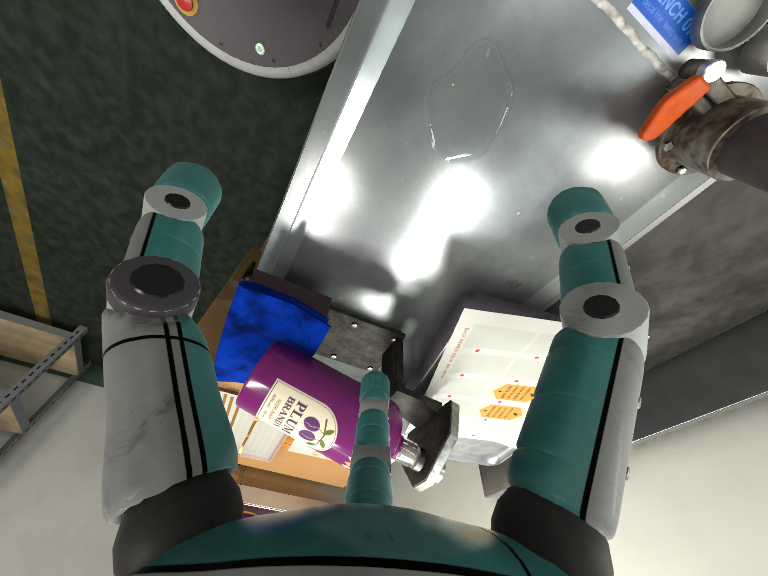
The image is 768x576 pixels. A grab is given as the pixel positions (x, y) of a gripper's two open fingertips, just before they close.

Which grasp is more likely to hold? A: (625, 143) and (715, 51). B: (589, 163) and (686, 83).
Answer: A

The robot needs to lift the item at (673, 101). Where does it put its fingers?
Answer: [[614, 144], [724, 45]]

